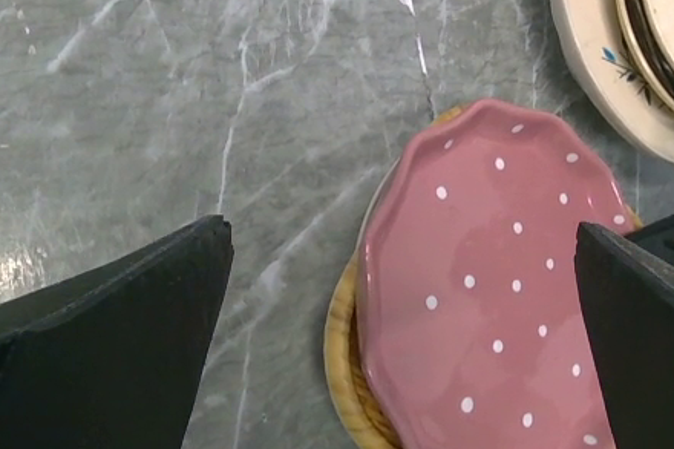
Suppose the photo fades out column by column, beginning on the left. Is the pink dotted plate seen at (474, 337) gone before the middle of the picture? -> no
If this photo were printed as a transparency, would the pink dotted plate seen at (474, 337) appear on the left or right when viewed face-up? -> right
